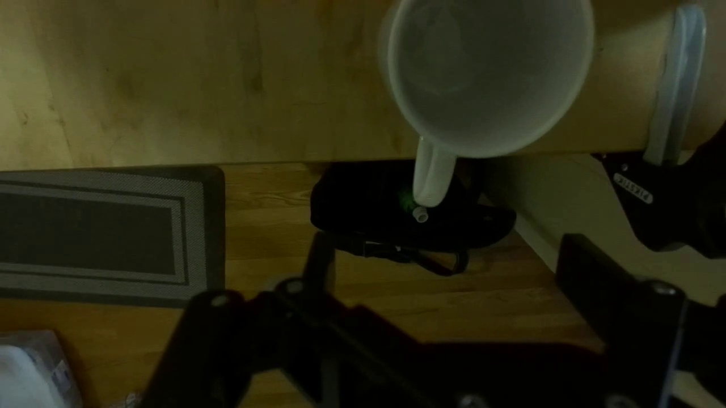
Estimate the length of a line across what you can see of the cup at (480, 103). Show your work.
True size ≈ 7.3 cm
Edges: (396, 103), (572, 103)
Apparent size = 572 - 396 = 176 px
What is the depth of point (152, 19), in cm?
23.8
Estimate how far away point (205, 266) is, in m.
1.25
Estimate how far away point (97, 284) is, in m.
1.24
